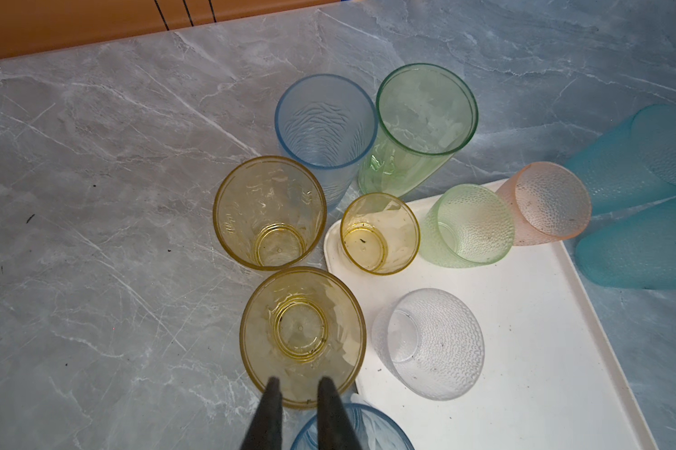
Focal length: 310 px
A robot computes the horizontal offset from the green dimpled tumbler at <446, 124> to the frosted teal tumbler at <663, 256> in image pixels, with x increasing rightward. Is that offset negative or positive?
positive
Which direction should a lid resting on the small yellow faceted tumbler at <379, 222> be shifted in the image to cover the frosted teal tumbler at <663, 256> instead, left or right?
right
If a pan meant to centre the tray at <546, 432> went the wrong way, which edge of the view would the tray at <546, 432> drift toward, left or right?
right
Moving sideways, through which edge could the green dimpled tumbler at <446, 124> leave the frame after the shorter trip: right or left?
right
